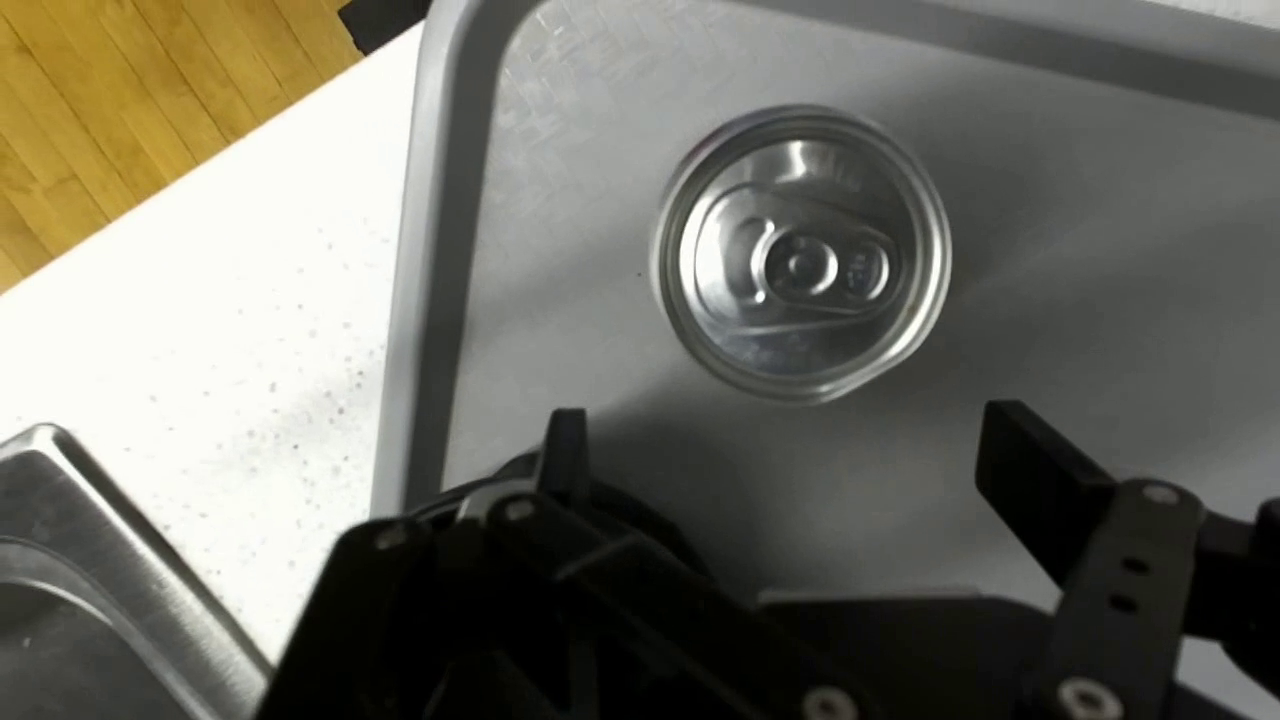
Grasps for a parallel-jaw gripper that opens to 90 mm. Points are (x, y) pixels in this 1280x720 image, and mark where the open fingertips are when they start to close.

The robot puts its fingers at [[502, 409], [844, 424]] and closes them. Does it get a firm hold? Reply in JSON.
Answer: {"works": false, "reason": "slips"}

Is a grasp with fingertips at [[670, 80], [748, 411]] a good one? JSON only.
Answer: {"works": true}

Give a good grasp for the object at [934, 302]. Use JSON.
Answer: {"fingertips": [[655, 358], [912, 112]]}

